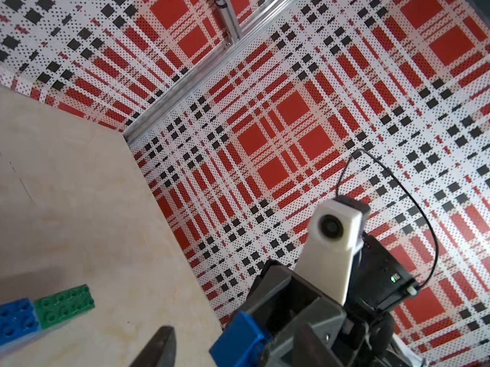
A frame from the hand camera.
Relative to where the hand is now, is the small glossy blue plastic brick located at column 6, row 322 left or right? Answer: Left
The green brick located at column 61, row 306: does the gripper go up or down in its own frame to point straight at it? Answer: Down
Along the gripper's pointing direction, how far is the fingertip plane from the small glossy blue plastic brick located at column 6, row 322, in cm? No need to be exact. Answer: 8 cm
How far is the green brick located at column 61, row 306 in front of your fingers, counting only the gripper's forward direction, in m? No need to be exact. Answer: 0.13 m
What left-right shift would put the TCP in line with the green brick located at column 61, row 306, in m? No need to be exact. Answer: Left by 0.20 m
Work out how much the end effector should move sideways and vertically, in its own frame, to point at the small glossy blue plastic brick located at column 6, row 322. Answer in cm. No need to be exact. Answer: Left by 20 cm, down by 10 cm
